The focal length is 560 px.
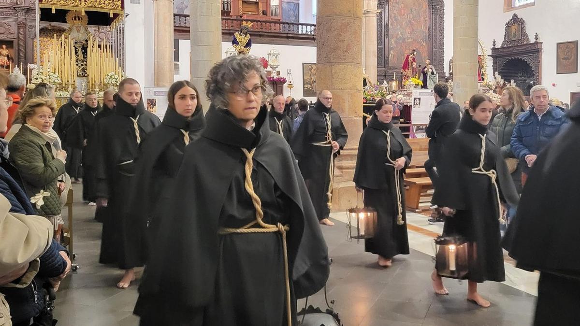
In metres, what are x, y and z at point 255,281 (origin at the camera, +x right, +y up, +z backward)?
(-0.14, -0.49, -2.35)

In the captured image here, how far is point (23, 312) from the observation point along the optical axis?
2398 mm

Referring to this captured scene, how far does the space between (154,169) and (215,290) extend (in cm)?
209

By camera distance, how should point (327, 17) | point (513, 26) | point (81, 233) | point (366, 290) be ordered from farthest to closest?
1. point (513, 26)
2. point (327, 17)
3. point (81, 233)
4. point (366, 290)

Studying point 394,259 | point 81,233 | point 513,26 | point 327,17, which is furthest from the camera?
point 513,26

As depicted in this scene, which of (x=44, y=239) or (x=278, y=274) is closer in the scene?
(x=44, y=239)

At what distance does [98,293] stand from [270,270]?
3070 mm

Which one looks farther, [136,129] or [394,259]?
[394,259]

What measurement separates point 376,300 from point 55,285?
285 centimetres

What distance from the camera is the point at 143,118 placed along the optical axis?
17.4ft

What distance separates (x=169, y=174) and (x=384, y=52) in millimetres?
24526

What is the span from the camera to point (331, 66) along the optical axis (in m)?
9.30

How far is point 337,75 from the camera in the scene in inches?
365

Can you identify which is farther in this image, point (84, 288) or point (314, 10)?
point (314, 10)

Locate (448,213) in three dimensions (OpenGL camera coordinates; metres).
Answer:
(1.28, -0.41, -4.56)

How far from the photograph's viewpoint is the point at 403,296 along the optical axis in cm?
488

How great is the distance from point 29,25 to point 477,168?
53.9ft

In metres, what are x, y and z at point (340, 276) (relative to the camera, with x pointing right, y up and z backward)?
(0.50, -1.11, -5.51)

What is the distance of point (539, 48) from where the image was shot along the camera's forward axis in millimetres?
25297

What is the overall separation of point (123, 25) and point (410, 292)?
49.1 feet

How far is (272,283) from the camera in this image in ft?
7.85

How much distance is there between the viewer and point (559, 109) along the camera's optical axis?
21.0 ft

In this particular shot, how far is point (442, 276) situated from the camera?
4.63 metres
